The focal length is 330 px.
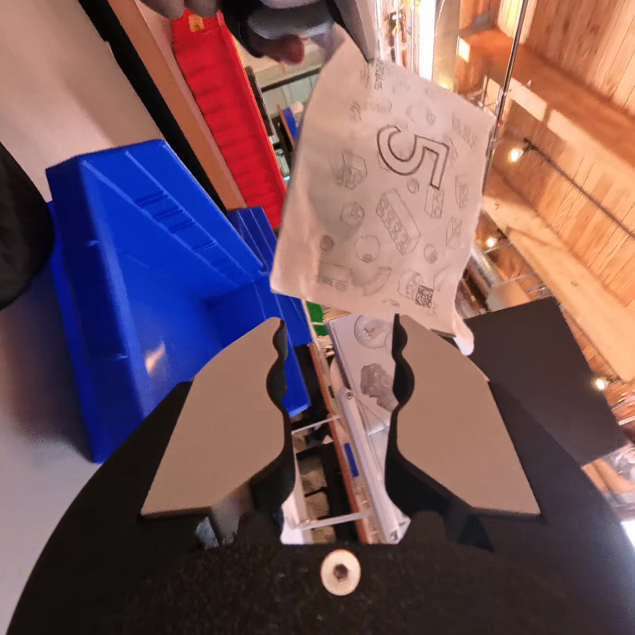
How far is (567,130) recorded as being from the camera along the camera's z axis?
2.581 meters

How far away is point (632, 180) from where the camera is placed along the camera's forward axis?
7.080ft

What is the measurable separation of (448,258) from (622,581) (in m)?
0.152

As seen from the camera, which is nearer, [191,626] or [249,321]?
[191,626]

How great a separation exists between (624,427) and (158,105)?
454.0 centimetres

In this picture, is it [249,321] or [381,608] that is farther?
[249,321]

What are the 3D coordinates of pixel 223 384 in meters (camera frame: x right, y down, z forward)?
(-0.026, 0.019, 0.092)

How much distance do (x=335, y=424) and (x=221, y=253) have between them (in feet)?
5.175

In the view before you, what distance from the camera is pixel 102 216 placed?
238mm

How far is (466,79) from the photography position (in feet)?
13.359

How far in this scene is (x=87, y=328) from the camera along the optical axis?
21.3 cm

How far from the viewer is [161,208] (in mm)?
303

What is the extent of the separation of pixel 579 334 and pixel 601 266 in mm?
873

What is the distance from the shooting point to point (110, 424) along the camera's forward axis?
0.203 meters

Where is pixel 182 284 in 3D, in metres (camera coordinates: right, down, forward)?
(-0.169, -0.039, 0.437)

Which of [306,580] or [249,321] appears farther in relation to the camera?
[249,321]

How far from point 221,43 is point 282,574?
0.759 m

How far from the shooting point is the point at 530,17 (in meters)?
3.091

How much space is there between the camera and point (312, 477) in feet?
10.521

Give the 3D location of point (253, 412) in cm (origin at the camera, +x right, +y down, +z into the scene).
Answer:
(-1.6, 2.4, 8.2)

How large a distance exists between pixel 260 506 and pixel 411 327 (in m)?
0.075
